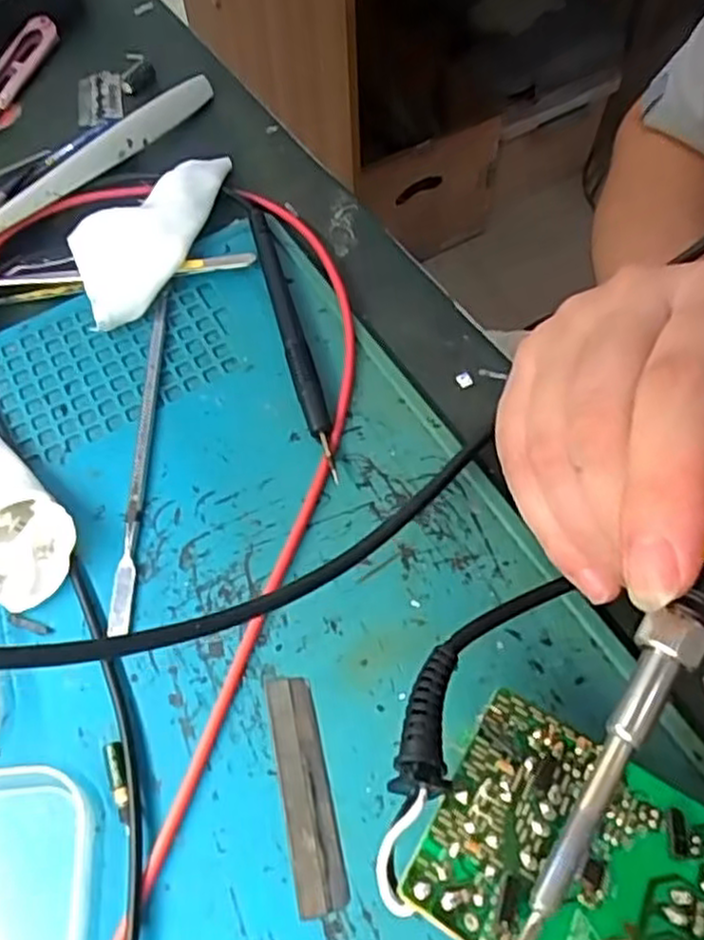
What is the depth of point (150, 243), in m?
0.306
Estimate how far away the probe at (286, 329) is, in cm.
28.4
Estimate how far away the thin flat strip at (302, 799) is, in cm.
19.7
